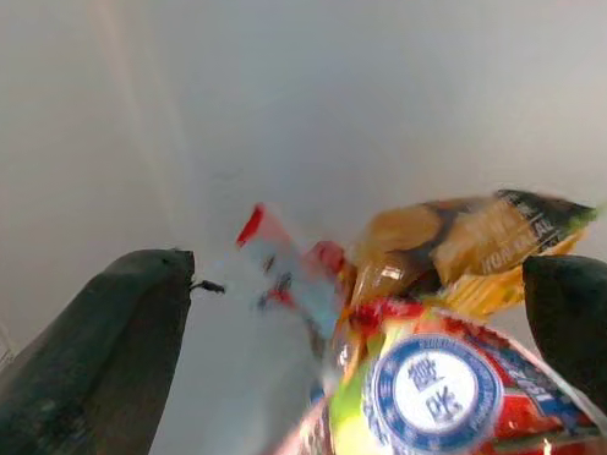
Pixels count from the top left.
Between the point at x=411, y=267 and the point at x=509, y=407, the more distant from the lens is the point at x=411, y=267.
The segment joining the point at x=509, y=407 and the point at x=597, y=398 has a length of 21 mm.
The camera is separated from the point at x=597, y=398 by 77 mm.
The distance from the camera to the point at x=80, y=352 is 63 mm.
